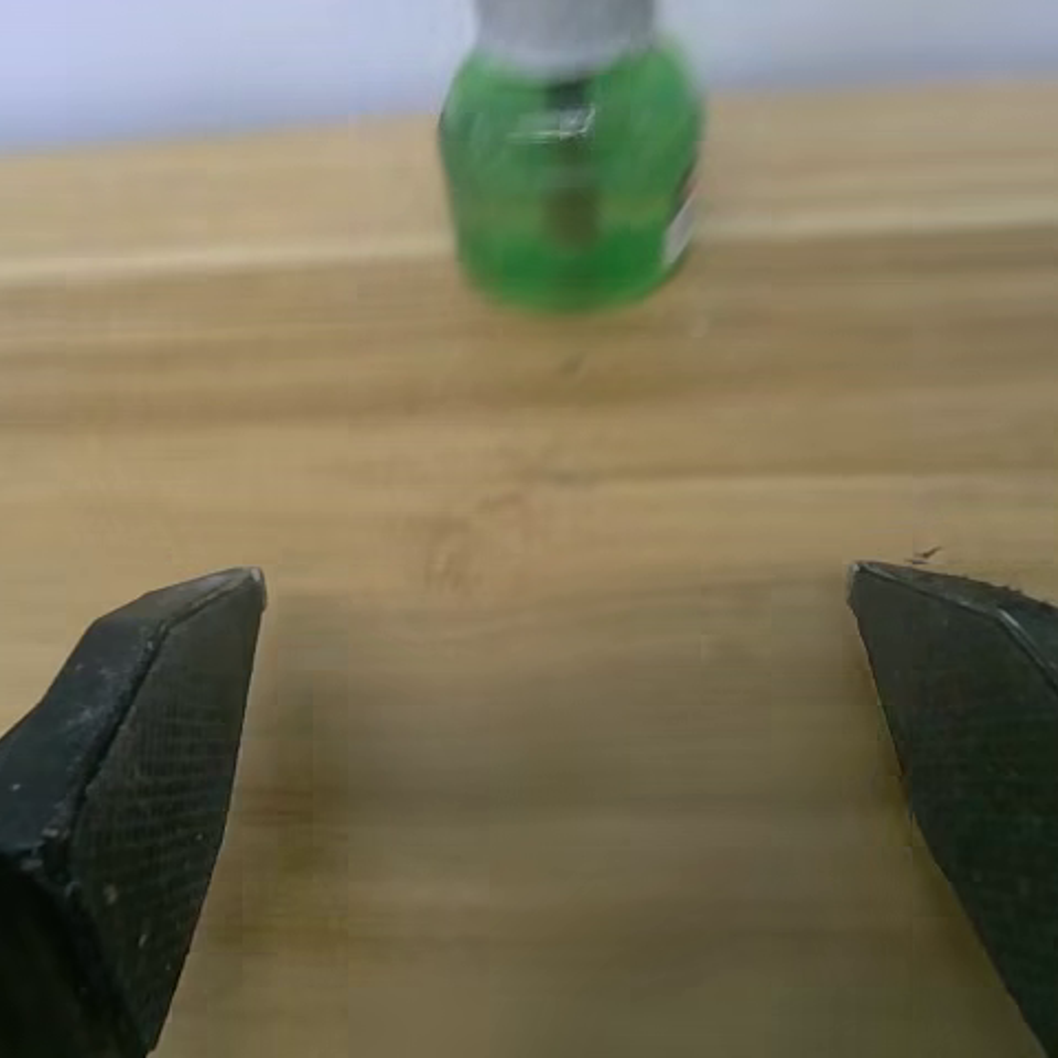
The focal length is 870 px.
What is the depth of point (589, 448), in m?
0.129
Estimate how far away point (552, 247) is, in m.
0.142
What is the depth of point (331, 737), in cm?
10.1
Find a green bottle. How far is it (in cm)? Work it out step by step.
Location: (574, 115)
Edges: (441, 155), (697, 155)
Span in pixels = 697 - 441 = 256 px
Physical span: about 4.1 cm
Distance = focal length * physical span / span in pixels = 870 * 4.1 / 256 = 13.9 cm
